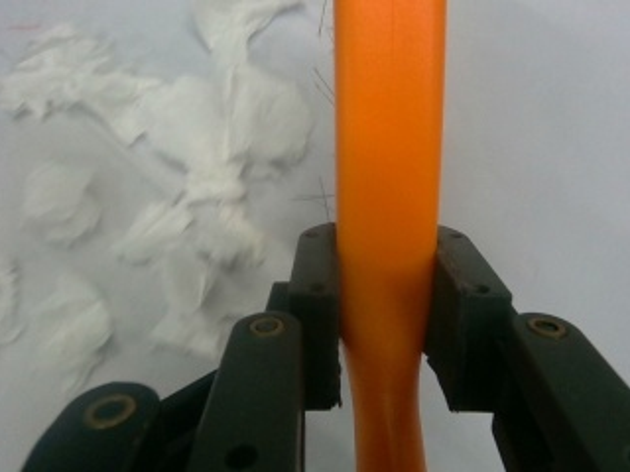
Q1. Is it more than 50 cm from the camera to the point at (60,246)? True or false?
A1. false

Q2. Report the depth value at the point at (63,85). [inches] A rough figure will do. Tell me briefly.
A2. The point at (63,85) has a depth from the camera of 9 in.

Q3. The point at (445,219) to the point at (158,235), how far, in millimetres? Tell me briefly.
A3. Measured point to point, the point at (445,219) and the point at (158,235) are 138 mm apart.

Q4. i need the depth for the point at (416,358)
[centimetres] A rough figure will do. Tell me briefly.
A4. From the viewpoint of this photo, the point at (416,358) is 9 cm away.

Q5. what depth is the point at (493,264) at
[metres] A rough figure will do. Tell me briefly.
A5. From where the picture was taken, the point at (493,264) is about 0.19 m away.

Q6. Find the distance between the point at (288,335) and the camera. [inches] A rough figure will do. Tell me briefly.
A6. In this image, the depth of the point at (288,335) is roughly 3 in.

